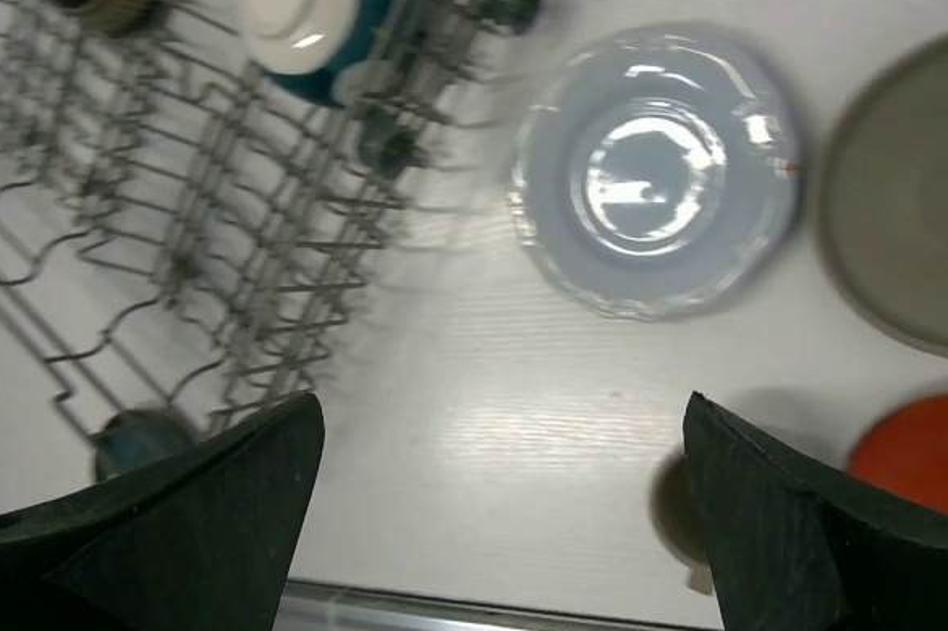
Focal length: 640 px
Robot, is the grey plate at column 921, row 193 under 20in from your finger tips?
Answer:
yes
Along the approach direction, how far must the gripper still advance to reach the mug at column 313, row 5? Tell me briefly.
Answer:
10.6in ahead.
How far left or right should I steer the arm to line up with the mug at column 313, row 5? Reply in plain English.
Answer:
Roughly 4.3in to the left for the mug at column 313, row 5.
